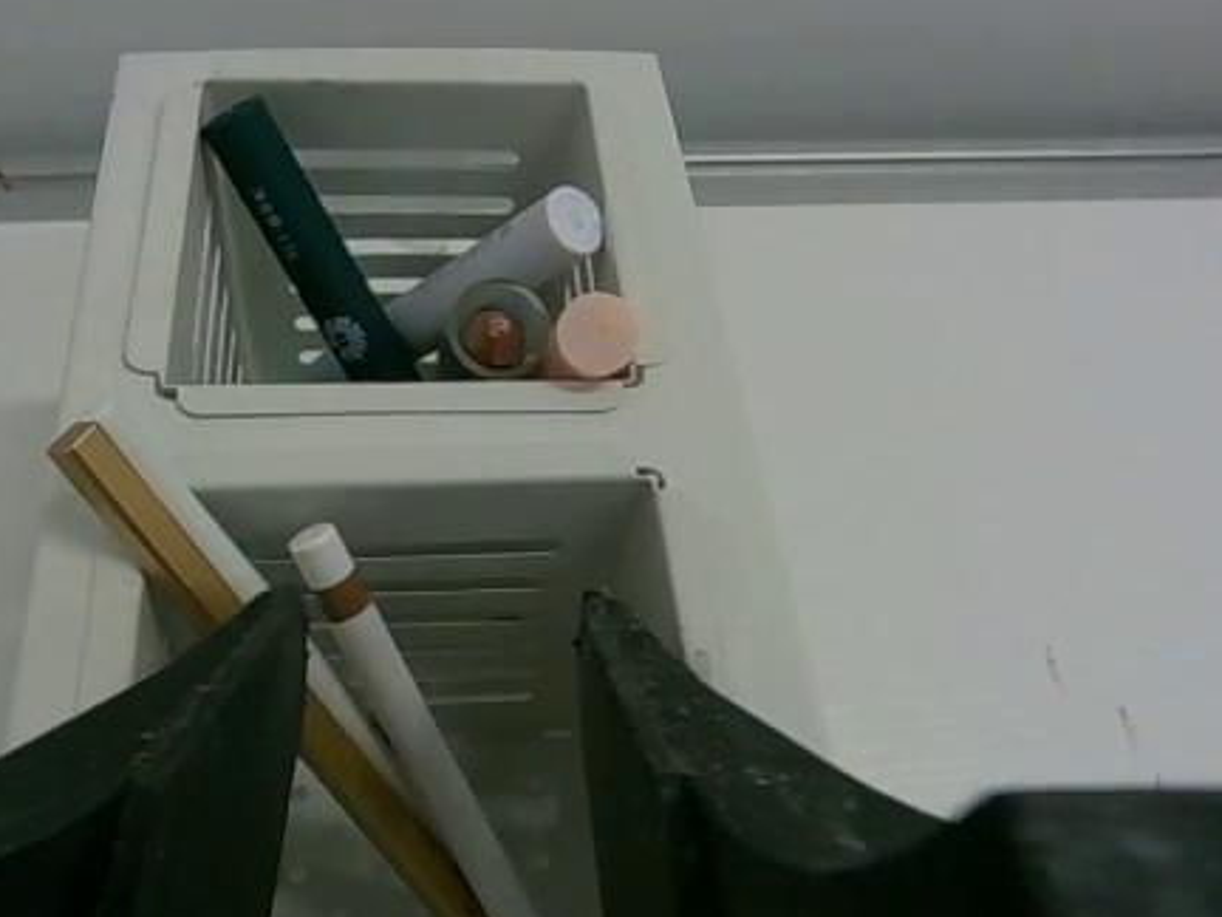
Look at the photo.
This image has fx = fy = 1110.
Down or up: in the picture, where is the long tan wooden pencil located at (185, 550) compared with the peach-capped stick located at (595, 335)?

down

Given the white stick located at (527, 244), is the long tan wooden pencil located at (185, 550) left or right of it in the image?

left

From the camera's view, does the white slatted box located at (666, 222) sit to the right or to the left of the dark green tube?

right

